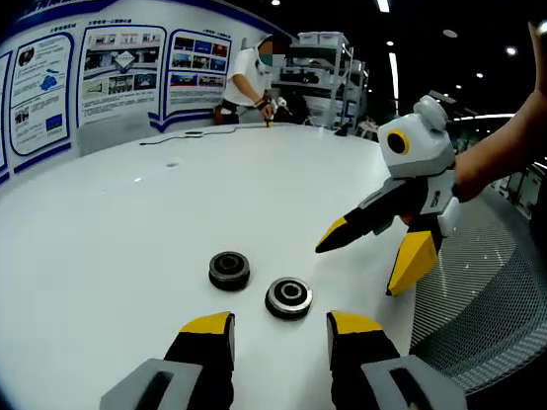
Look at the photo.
Estimate the camera's range to the surface at (117,271). (in cm) Tell me briefly. -> The depth is 19.0 centimeters.
which one is more distant the surface at (243,215) or the surface at (257,276)
Tell me briefly. -> Looks like the surface at (243,215).
Could you work out the distance between the surface at (243,215) and the surface at (257,276), in cm? Tell me briefly. -> Straight line: 12.7 centimeters.
Answer this for the image: the surface at (246,131) closer to the camera than the surface at (232,99)? Reply YES or NO. -> YES.
need distance the surface at (386,277) to the surface at (246,131)
(in cm) Tell me briefly. -> 104.1 centimeters
